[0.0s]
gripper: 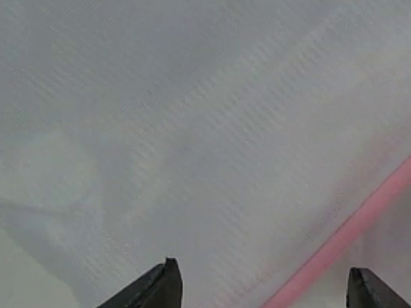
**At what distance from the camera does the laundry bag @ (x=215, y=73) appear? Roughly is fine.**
Approximately 19 centimetres.

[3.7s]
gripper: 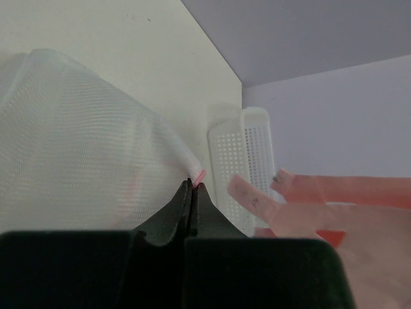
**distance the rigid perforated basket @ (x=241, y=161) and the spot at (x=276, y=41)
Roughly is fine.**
Approximately 36 centimetres.

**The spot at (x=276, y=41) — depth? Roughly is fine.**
Approximately 68 centimetres.

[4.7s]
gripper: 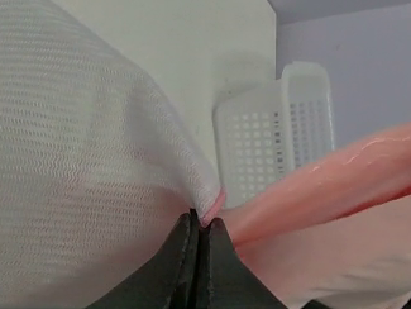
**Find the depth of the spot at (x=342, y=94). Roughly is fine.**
Approximately 86 centimetres.

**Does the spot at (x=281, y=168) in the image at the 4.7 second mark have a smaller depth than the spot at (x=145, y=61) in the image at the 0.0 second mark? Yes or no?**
No.

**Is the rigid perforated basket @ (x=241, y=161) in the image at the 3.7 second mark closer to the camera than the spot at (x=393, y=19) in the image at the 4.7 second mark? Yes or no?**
Yes.

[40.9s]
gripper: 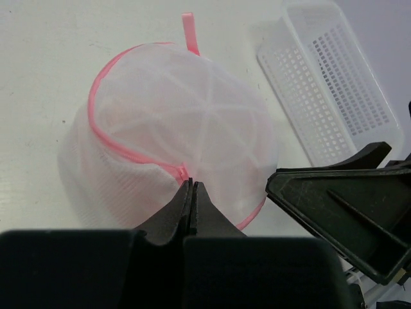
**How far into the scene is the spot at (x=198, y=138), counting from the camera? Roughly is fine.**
Approximately 17 centimetres.

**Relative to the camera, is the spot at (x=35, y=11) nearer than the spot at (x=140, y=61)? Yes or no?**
No.

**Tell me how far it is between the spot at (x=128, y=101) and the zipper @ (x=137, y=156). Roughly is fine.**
Approximately 4 centimetres.

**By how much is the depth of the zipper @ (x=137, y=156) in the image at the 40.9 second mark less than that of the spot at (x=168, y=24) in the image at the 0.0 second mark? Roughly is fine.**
3 centimetres.

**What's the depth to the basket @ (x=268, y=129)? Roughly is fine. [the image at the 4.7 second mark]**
Approximately 56 centimetres.

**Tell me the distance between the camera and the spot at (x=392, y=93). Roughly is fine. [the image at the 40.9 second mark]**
Approximately 57 centimetres.

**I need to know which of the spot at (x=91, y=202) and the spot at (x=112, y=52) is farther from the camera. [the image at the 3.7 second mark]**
The spot at (x=112, y=52).

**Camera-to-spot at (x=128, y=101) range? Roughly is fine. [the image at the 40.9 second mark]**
Approximately 17 centimetres.

